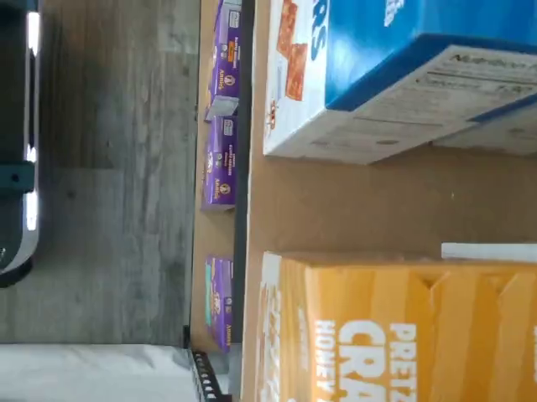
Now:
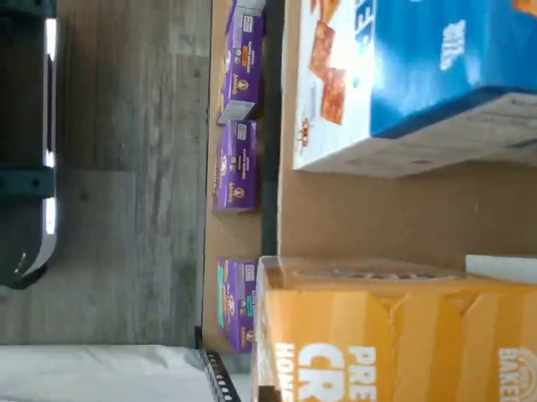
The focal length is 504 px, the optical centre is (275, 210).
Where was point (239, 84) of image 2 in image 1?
[225, 79]
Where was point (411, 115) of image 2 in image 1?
[360, 79]
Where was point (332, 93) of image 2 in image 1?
[295, 69]
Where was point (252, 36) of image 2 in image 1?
[239, 31]
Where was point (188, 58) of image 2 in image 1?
[177, 56]
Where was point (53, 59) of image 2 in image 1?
[36, 54]
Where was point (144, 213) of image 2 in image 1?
[132, 211]
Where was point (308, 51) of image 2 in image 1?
[276, 31]
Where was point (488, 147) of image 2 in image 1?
[450, 121]
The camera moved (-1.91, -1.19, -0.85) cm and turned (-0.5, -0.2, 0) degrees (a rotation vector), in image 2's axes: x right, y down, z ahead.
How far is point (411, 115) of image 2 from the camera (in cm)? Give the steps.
Same point in image 1: (360, 79)
Lens distortion: small
Corrected for the turn = (360, 79) rotated by (0.5, 0.2, 0) degrees = (362, 74)
Shift in x = 362 - 411 = -49 px
Pixels from centre = 362 - 275 = 87 px
Depth = (focal length * move right - pixels from centre * move ahead) / shift = (504 * (-1.91) - 87 * (-0.85)) / (-49) = (-962.64 - (-73.95)) / (-49) = -888.69 / (-49) = 18.1 cm
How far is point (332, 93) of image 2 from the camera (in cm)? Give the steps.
Same point in image 1: (295, 69)
Lens distortion: small
Corrected for the turn = (295, 69) rotated by (0.5, 0.2, 0) degrees = (297, 64)
Shift in x = 297 - 332 = -35 px
Pixels from centre = 297 - 275 = 22 px
Depth = (focal length * move right - pixels from centre * move ahead) / shift = (504 * (-1.91) - 22 * (-0.85)) / (-35) = (-962.64 - (-18.7)) / (-35) = -943.94 / (-35) = 27.0 cm
